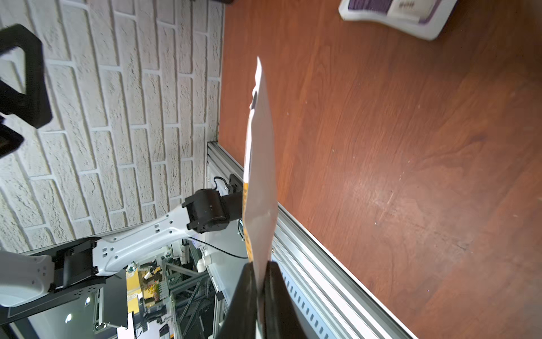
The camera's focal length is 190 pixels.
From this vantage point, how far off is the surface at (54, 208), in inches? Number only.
21.4

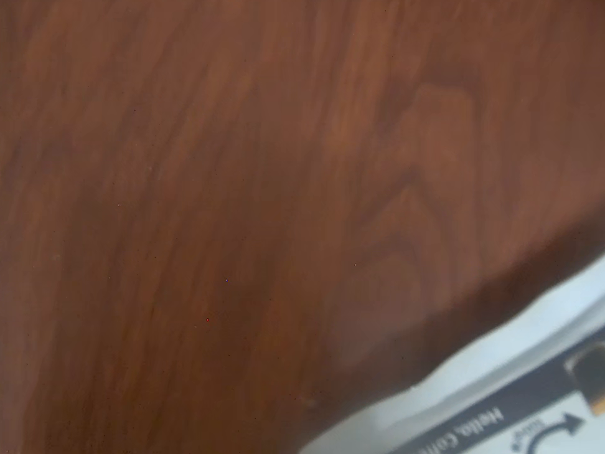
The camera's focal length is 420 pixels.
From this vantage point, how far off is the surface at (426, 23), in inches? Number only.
4.2

